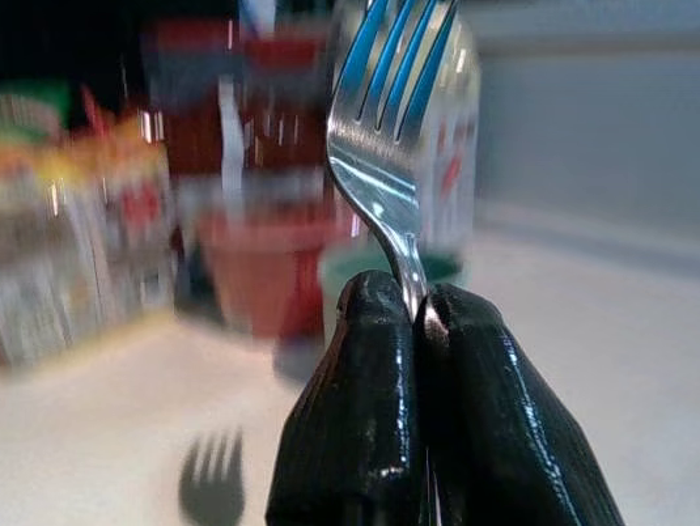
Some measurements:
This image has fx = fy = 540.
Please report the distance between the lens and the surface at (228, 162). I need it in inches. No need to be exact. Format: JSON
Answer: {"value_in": 17}
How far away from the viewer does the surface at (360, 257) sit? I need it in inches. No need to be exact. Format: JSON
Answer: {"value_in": 13}
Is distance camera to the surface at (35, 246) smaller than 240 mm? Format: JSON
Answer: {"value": false}
